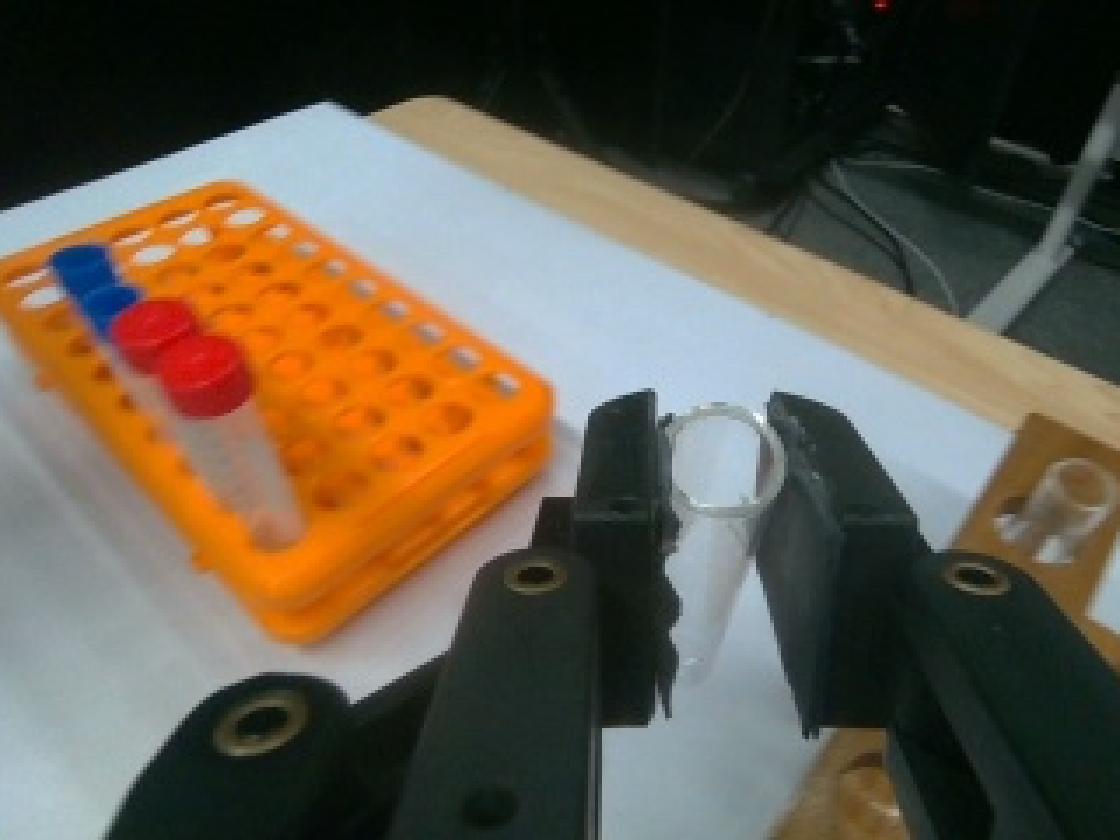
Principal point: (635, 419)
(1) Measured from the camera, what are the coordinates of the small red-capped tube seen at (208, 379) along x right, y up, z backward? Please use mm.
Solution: (-101, 9, -179)
